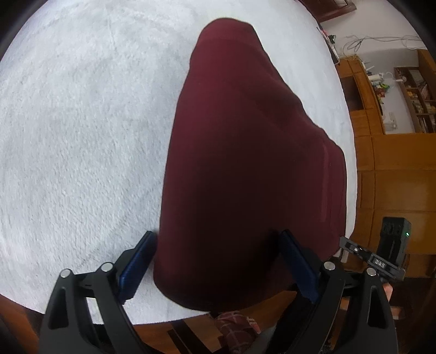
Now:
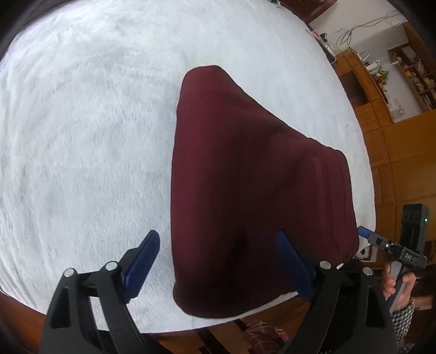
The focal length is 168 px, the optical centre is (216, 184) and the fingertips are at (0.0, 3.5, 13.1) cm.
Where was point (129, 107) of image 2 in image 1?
[123, 45]
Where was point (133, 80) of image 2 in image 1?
[134, 21]
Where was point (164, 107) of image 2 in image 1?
[164, 51]
